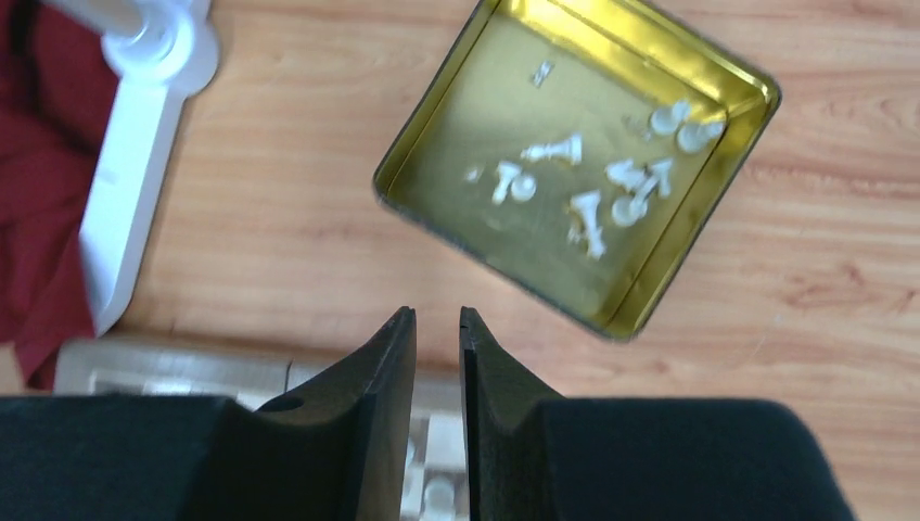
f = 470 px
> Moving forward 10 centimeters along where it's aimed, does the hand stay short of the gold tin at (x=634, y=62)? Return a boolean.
true
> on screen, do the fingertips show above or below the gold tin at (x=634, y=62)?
The fingertips appear below the gold tin at (x=634, y=62) in the photo.
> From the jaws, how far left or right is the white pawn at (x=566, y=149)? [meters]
Just about 0.078 meters right.
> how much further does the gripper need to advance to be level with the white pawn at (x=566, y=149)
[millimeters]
The white pawn at (x=566, y=149): 168 millimeters.
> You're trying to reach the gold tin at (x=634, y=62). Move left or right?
Going by the photo, right.
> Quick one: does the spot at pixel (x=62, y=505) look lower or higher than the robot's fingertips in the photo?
The spot at pixel (x=62, y=505) is lower in the photo.
